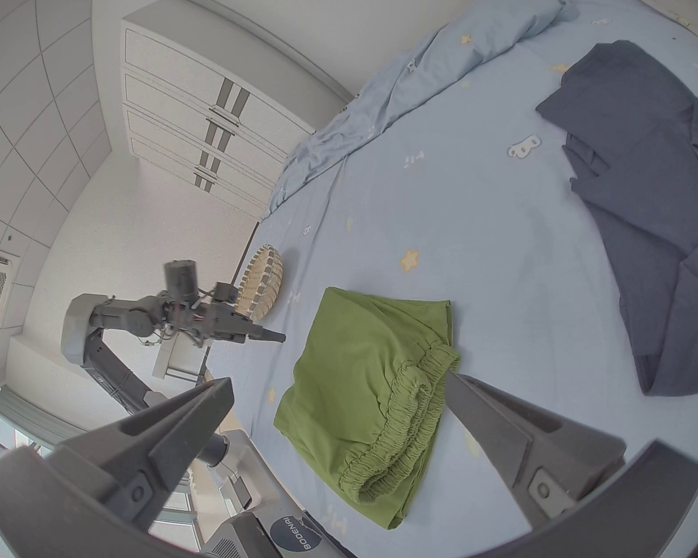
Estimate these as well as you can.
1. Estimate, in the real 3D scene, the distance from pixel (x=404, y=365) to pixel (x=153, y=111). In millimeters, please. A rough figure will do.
2252 millimeters.
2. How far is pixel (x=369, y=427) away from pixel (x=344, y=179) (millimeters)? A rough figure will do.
628 millimeters.
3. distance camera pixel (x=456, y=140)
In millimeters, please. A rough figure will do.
357 millimeters.
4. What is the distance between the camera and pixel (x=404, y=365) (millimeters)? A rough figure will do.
222 millimeters.
